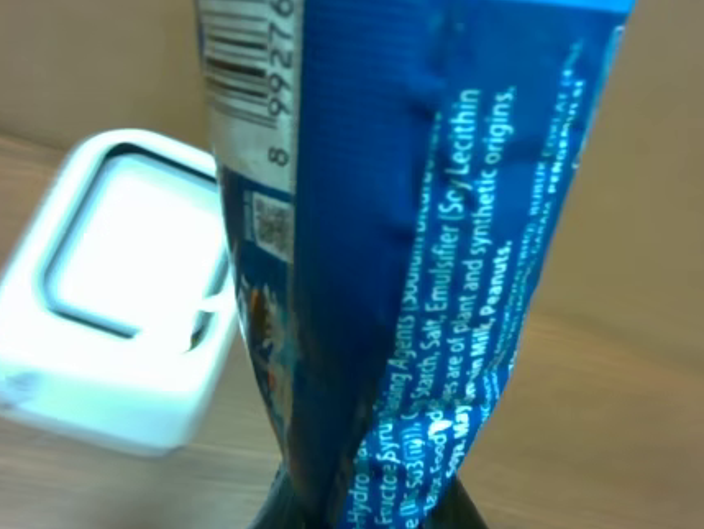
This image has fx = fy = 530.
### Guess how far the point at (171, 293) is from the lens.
Approx. 229 millimetres

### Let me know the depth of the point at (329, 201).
Approx. 54 millimetres

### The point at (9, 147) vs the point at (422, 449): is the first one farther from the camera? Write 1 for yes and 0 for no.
1

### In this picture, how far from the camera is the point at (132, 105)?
Approx. 312 millimetres

